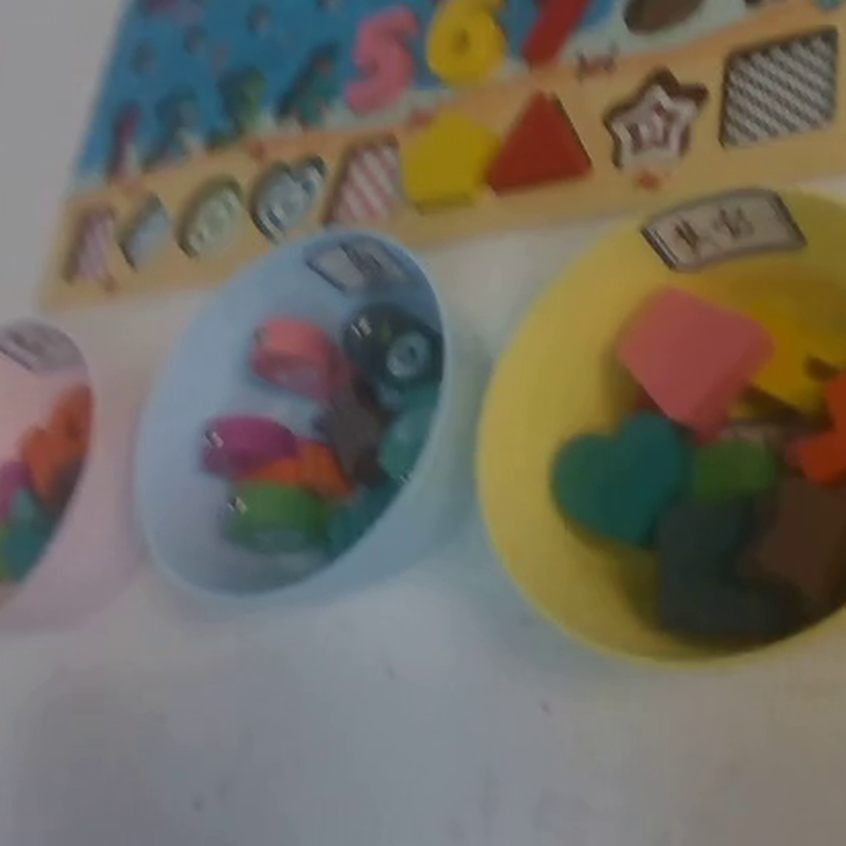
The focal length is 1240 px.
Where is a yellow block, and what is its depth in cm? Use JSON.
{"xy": [446, 159], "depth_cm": 42.6}
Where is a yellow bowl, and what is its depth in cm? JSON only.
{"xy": [801, 255], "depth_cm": 31.5}
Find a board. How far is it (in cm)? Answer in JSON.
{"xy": [450, 54], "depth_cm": 44.8}
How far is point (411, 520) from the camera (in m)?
0.346
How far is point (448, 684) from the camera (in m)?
0.356
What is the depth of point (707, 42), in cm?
38.9
